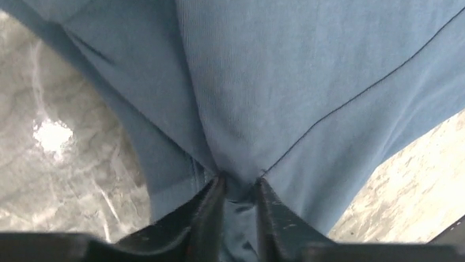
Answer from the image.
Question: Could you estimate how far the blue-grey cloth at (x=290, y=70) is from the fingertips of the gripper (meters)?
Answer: 0.060

